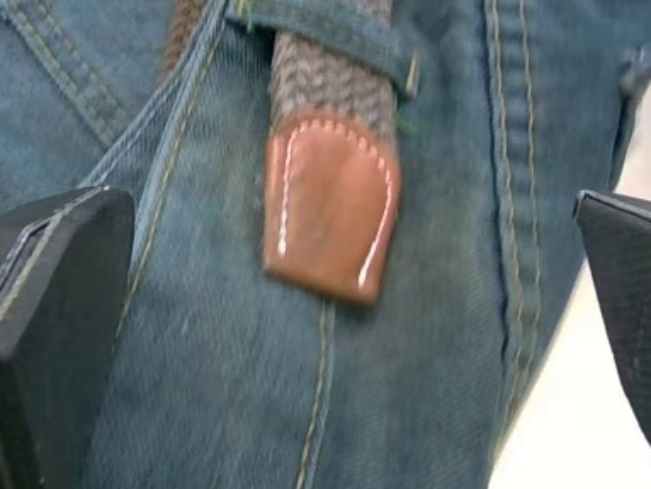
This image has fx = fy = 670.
Work out how far the surface at 452,241 is from the camera's viewpoint. (in inches) Round it.
Roughly 6 inches.
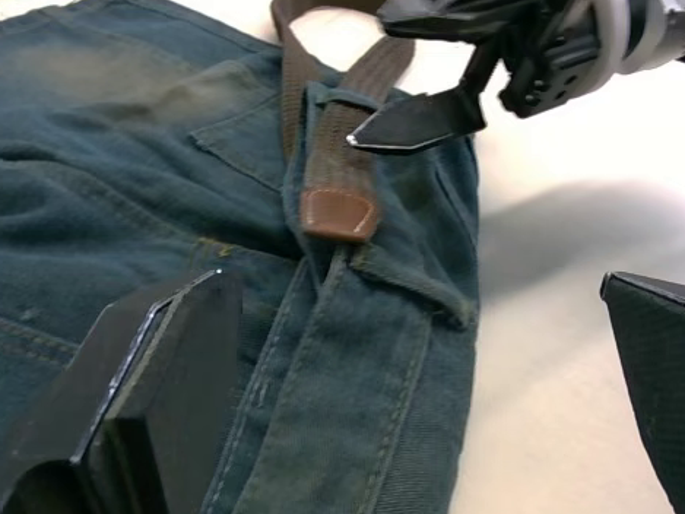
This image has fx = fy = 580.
Work out how far the surface at 240,73 is from the camera's viewpoint. (in inches) Round it.
Roughly 14 inches.
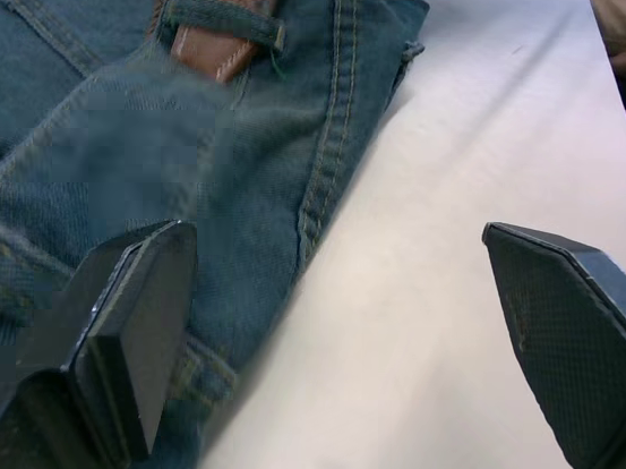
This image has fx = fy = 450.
Work out how far the surface at 195,165 is from the camera's viewpoint. (in inches) Round it.
Roughly 5 inches.
